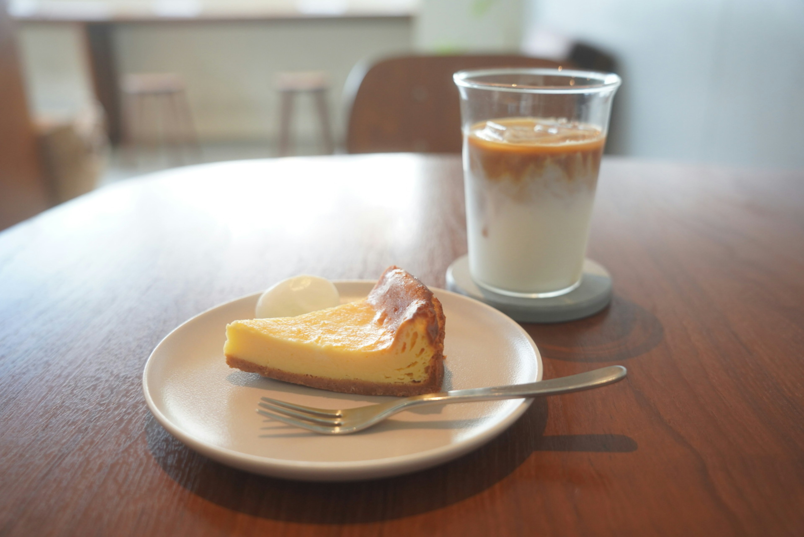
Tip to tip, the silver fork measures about 6 inches.
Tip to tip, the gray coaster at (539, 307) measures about 4 inches.
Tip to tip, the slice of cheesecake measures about 4 inches.
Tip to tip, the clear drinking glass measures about 5 inches.
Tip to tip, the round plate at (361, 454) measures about 7 inches.
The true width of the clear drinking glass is 3 inches.
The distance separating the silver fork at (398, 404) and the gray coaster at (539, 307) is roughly 6 inches.
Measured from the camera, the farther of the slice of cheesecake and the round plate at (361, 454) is the slice of cheesecake.
